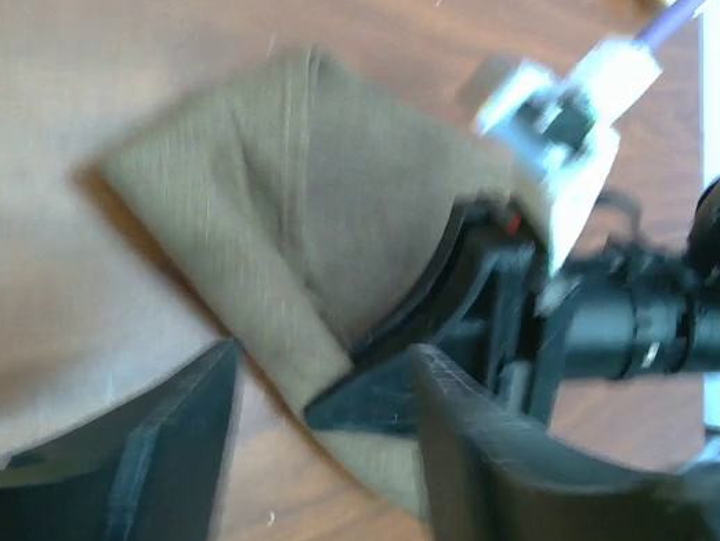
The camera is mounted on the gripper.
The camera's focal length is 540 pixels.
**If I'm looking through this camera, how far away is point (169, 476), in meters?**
0.094 meters

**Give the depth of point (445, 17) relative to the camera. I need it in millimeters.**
327 millimeters

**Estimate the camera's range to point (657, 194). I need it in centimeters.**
53.9 centimeters

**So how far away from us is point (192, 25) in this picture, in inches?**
8.8 inches

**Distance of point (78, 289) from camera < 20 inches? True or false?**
true

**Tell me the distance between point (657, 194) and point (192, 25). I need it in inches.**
19.1 inches

